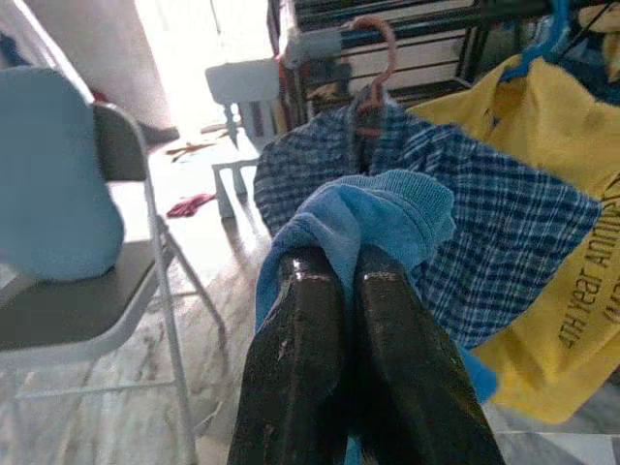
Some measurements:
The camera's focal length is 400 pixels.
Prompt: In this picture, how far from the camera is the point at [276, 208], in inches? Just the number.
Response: 20

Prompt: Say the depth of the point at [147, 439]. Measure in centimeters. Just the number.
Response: 93

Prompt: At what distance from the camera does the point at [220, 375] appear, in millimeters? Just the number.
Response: 1053

